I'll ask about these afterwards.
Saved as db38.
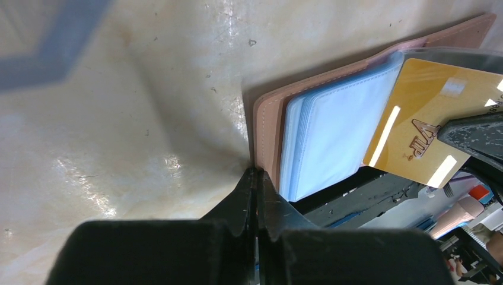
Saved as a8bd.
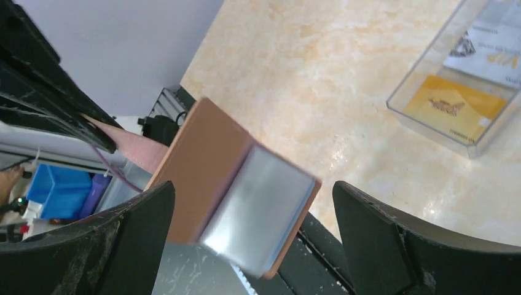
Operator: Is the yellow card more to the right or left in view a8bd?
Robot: right
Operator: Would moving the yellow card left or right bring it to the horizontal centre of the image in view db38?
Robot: left
